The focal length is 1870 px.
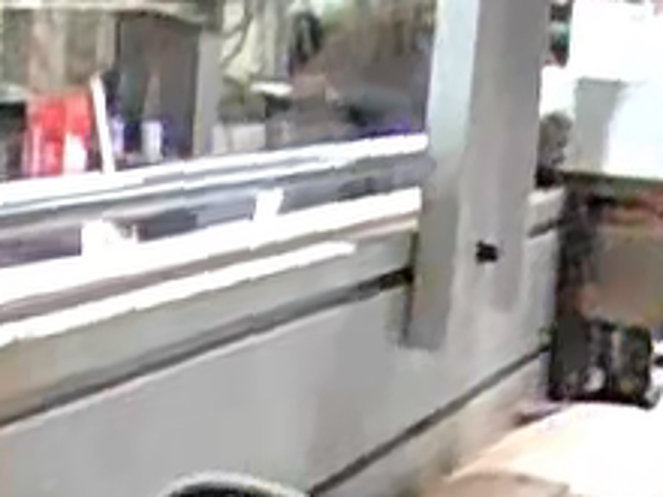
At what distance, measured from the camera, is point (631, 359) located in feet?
5.11

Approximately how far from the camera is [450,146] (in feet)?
3.49

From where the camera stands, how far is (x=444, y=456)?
3.796 ft

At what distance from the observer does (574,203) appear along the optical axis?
141.0 cm

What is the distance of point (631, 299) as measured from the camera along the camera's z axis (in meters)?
1.53

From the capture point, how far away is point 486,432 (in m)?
1.29

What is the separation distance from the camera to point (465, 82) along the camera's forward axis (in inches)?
41.05

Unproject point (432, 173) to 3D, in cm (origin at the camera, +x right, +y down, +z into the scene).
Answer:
(5.7, -4.3, 107.0)

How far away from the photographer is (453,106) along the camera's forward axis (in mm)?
1054

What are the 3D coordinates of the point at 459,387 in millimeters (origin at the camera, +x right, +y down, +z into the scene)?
(83, 90, 1227)

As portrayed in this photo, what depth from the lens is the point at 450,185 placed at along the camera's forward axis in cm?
108.9

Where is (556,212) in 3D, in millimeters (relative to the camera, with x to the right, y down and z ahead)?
(166, -27, 1395)
